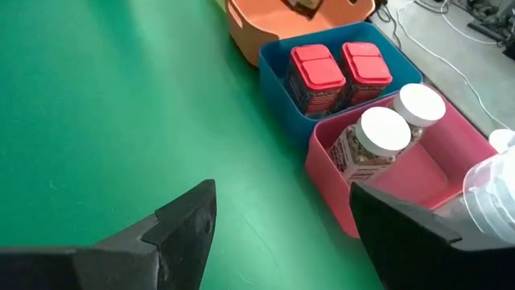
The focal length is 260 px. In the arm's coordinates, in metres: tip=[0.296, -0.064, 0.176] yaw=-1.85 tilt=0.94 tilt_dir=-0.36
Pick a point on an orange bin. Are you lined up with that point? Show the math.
Orange bin: at (279, 22)
Going straight down, the gripper lands at: (251, 262)
Gap right in the image ≈ 0.040 m
Gap up in the image ≈ 0.387 m
Image right, in the arm's axes = (cos(yaw), sin(yaw)) = (cos(-1.85), sin(-1.85)) = (-0.276, -0.961)
Image up, in the arm's axes = (-sin(yaw), cos(yaw)) = (0.961, -0.276)
Move = gap right · image right + gap up · image up = 0.040 · (-0.276, -0.961) + 0.387 · (0.961, -0.276) = (0.361, -0.145) m
New position = tip + move = (0.296, -0.064) + (0.361, -0.145) = (0.657, -0.209) m
Length of the move = √(0.361² + (-0.145)²) = 0.389 m
Lined up (within 0.02 m)? 0.389 ≥ 0.02, so no
